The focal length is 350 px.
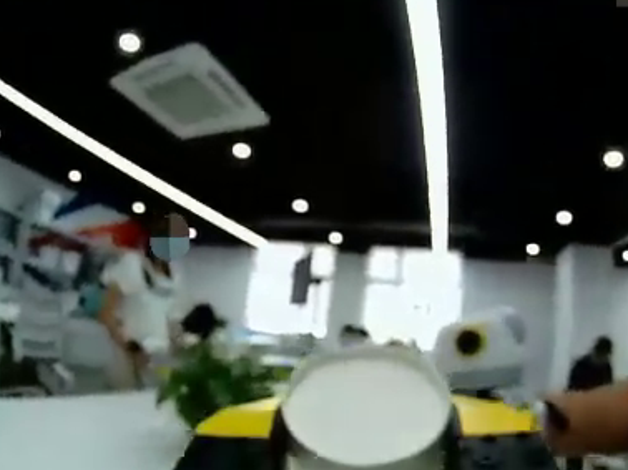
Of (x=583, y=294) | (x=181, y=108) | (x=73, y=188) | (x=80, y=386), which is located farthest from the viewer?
(x=73, y=188)

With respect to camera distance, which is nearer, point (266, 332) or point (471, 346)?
point (471, 346)

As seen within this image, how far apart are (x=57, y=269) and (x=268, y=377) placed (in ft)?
16.269

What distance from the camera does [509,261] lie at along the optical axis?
5.167 meters

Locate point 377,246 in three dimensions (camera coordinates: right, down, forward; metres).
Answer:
(1.103, 0.199, 6.043)

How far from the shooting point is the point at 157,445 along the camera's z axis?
2.480 ft

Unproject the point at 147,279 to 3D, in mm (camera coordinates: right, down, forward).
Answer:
(-818, 206, 1581)

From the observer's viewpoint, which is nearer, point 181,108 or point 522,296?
point 181,108

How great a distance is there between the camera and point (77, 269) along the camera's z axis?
14.686ft

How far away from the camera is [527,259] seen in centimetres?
505.8

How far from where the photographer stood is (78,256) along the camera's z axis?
4569 millimetres

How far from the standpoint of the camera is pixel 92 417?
31.69 inches

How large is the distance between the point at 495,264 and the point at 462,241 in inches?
27.27

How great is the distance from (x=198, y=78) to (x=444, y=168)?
79.79 inches

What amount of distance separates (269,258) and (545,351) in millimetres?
5085

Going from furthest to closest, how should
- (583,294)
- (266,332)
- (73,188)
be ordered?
(266,332) > (73,188) > (583,294)

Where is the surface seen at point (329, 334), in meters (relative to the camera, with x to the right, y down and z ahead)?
(0.251, 1.663, 5.767)

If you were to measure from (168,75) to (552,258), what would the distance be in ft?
19.200

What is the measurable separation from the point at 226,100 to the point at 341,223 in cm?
353.7

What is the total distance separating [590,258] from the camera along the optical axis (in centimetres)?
397.8

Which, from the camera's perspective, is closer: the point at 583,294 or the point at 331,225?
the point at 583,294

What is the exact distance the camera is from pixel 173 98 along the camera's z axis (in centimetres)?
228.9

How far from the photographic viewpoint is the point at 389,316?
5.576 m
